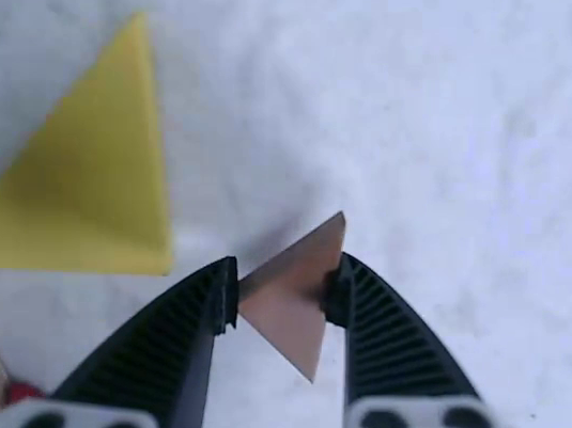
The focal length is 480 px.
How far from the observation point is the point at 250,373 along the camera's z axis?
16.5 cm

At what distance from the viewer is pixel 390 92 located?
0.374 ft

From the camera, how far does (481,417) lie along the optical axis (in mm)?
79

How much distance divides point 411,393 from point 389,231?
0.056 meters

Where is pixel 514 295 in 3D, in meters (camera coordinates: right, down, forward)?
(0.066, 0.023, 0.145)

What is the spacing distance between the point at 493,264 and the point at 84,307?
123 mm

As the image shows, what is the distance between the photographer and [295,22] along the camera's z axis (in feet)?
0.348

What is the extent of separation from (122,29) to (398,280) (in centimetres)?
9.9

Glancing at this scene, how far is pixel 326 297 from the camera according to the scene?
12.3 centimetres

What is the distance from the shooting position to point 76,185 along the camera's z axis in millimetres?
125

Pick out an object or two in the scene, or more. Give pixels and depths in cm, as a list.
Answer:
- small tan triangle [296,296]: 12.1 cm
- large yellow triangle [88,177]: 12.4 cm

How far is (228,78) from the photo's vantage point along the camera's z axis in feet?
0.371

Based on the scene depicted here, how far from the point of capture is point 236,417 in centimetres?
17.8

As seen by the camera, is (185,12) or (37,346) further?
(37,346)

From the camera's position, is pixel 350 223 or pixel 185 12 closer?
pixel 185 12

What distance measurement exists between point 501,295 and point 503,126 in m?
0.053

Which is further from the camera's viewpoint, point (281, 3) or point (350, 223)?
point (350, 223)

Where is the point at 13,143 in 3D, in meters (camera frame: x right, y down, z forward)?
(-0.071, -0.018, 0.123)
